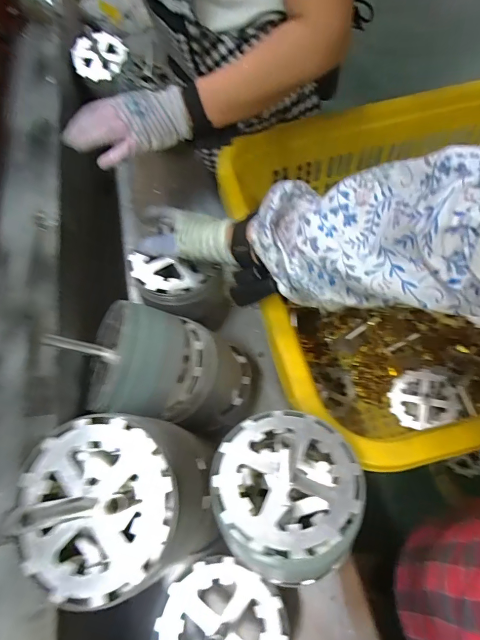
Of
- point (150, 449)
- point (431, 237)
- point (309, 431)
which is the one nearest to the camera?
point (431, 237)

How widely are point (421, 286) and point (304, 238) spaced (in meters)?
0.107

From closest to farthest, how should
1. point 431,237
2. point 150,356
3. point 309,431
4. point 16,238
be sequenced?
point 431,237
point 309,431
point 150,356
point 16,238

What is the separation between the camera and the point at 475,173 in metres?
0.244

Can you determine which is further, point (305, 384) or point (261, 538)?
point (305, 384)

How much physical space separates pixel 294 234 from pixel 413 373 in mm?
555

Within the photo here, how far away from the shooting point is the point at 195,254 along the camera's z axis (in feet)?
1.526

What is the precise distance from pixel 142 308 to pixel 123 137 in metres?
0.235

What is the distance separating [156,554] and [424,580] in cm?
33.8

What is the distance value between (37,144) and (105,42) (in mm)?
435

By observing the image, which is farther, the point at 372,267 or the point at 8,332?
the point at 8,332

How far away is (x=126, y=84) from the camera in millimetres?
832

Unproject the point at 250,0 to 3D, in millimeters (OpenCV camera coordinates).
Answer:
(15, -453, 540)

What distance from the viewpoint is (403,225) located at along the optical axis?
0.922 feet

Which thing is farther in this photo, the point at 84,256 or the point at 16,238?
the point at 84,256

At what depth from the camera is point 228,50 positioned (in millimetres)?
607

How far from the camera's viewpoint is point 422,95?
69.4 centimetres

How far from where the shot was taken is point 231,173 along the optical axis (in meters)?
0.628

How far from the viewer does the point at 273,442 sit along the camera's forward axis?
0.360 meters

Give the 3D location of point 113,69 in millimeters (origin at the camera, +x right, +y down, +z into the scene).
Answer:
(-297, -591, 898)

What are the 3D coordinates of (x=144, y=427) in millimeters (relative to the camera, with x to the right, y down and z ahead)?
(-77, 86, 306)

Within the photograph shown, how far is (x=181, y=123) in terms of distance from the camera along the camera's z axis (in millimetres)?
528

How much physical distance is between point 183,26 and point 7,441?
605mm
